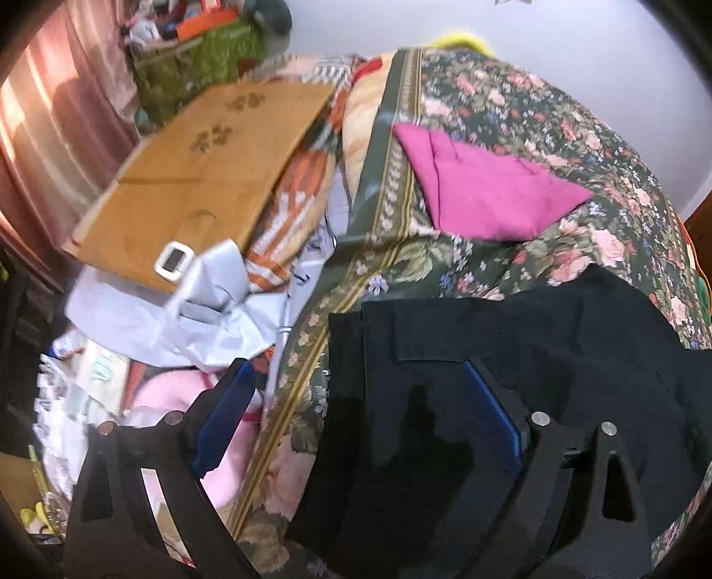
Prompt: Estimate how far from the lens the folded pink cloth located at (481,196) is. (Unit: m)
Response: 0.292 m.

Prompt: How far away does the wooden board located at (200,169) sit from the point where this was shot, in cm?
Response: 33.2 cm.

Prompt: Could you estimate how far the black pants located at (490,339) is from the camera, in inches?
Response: 6.7 in.

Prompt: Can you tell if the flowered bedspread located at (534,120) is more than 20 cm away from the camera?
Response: Yes.

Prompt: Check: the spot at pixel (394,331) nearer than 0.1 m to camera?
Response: No.

